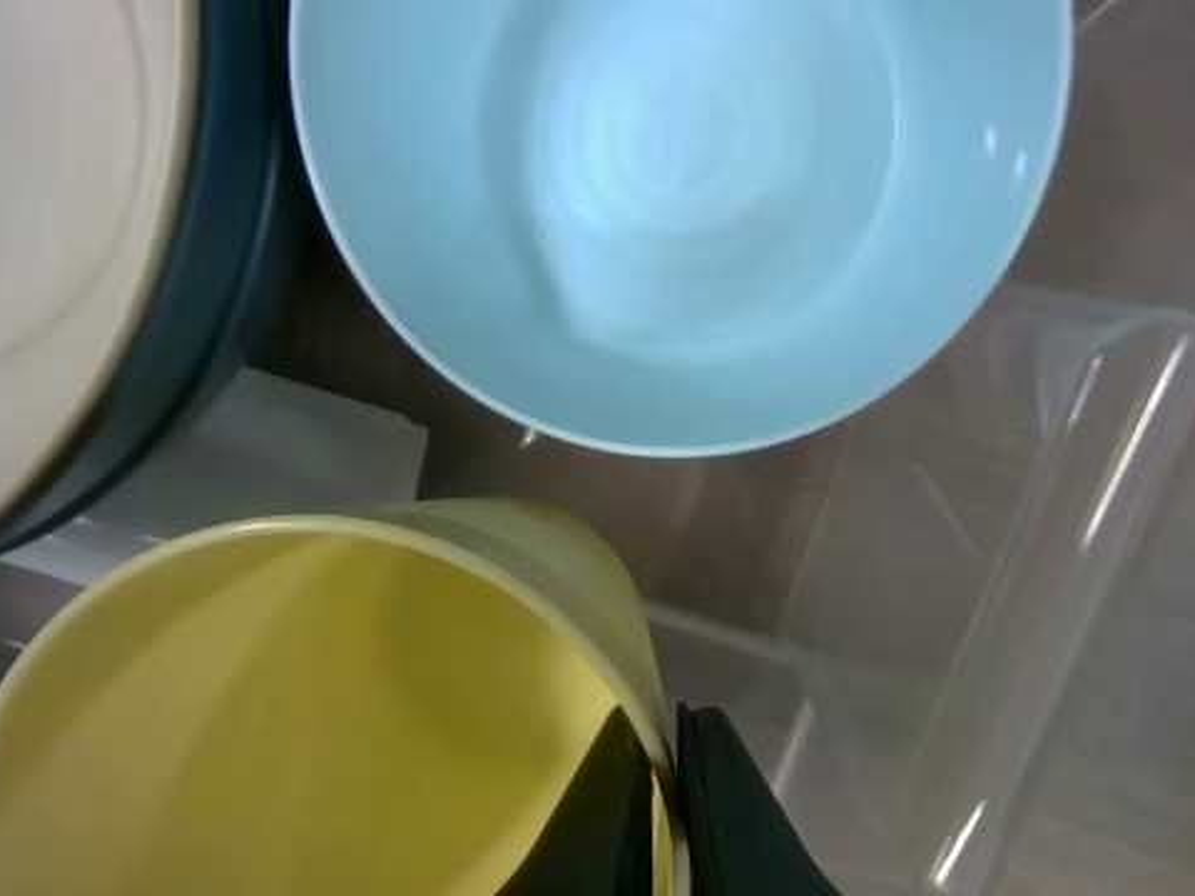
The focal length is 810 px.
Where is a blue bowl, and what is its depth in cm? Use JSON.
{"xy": [680, 202], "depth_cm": 17.1}
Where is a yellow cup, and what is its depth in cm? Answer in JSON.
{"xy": [295, 720], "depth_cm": 13.2}
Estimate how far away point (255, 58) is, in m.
0.13
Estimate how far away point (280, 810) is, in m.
0.13
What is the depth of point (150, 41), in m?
0.16
